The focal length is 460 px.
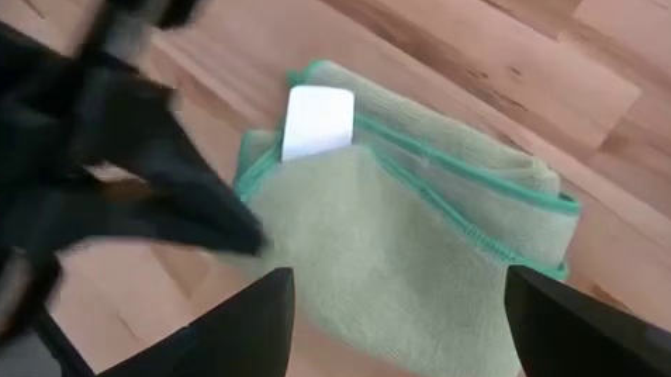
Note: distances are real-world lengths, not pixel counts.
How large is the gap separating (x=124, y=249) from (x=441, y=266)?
236 millimetres

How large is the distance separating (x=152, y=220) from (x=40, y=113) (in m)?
0.049

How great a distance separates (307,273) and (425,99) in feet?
0.378

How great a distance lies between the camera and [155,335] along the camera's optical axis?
319 millimetres

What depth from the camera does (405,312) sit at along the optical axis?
22.6 centimetres

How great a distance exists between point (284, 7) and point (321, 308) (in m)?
0.190

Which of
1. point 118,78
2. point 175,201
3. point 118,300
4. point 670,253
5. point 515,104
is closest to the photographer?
point 118,78

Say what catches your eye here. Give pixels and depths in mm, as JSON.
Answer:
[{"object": "small white tag", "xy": [320, 120], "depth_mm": 252}]

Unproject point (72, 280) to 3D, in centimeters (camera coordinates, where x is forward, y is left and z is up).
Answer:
(35.8, 20.3, -7.2)

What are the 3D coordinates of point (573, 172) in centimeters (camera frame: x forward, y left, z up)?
(21.9, -11.8, 0.8)

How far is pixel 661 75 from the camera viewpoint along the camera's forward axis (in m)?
0.207

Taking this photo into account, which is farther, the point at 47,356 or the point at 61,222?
the point at 47,356

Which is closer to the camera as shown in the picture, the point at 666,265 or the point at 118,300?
the point at 666,265

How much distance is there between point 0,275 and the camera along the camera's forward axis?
0.151 metres

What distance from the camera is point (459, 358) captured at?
8.56 inches

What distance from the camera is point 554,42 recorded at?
0.748ft

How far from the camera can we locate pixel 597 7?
0.221 metres

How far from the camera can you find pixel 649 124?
0.679 ft
